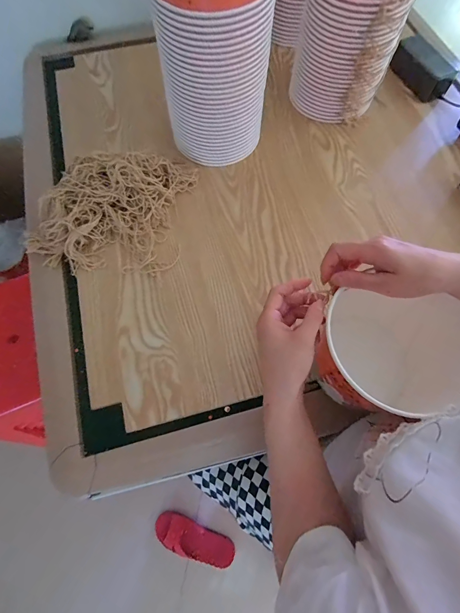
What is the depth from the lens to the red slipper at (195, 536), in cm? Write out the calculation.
Edges: (155, 521), (232, 561)
Real size across the line of sight: about 28.2 cm
Apparent size = sqrt((232 - 155)^2 + (561 - 521)^2) = 87 px
Focal length: about 320 px
Distance = focal length * real size / apparent size = 320 * 28.2 / 87 = 103.7 cm
